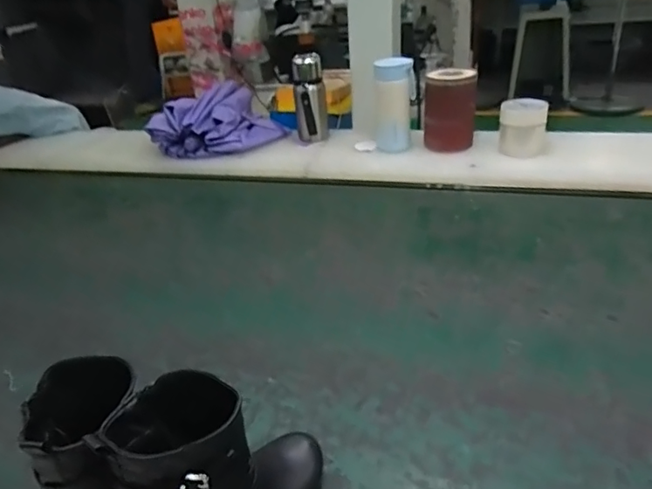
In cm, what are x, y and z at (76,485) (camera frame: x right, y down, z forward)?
(-17.5, 17.0, 36.2)

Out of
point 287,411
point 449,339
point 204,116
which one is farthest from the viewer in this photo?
point 204,116

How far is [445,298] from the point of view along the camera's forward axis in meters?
0.75

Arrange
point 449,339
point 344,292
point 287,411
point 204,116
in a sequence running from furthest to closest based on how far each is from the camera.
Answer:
point 204,116
point 344,292
point 449,339
point 287,411

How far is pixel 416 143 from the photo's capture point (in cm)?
115.4

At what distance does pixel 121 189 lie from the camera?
1134 mm

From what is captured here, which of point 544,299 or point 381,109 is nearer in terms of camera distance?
point 544,299

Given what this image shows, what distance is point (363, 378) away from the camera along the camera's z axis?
0.62 m

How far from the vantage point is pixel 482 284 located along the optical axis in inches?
30.51

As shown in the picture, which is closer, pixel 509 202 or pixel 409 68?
pixel 509 202

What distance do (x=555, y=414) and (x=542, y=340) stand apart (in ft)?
0.40

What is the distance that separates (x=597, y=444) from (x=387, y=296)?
0.32 m

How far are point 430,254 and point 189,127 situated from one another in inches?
25.95

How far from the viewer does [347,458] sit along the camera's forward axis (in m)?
0.53

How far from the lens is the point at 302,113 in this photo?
1.19 m

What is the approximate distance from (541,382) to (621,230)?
0.39m

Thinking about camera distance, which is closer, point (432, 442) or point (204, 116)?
point (432, 442)

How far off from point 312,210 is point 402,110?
0.30 m

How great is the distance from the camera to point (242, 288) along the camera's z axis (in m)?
0.76

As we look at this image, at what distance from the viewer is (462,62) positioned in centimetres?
198.3

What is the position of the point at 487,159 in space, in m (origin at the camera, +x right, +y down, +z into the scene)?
(0.326, -0.172, 1.087)

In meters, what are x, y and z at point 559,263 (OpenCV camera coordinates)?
(0.343, 0.028, 0.796)

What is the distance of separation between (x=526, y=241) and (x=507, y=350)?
270mm
